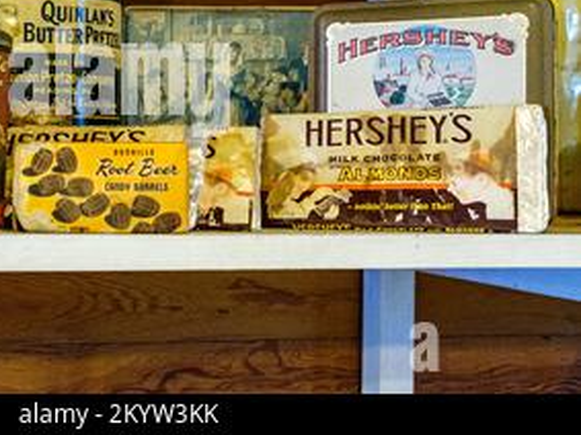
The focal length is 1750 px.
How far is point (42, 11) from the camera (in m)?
1.335
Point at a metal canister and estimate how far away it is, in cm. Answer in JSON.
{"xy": [44, 3], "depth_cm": 133.6}
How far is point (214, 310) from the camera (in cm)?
163.1
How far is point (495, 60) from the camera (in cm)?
133.0
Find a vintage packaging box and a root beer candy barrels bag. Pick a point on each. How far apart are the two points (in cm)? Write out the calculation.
Vintage packaging box: at (407, 171), depth ≈ 126.4 cm
Root beer candy barrels bag: at (103, 179), depth ≈ 122.7 cm
Gap across the image ≈ 22.0 cm
Depth gap = 126.4 − 122.7 = 3.7 cm
Total distance = √(gap across the image² + depth gap²) = √(22.0² + 3.7²) = 22.3 cm
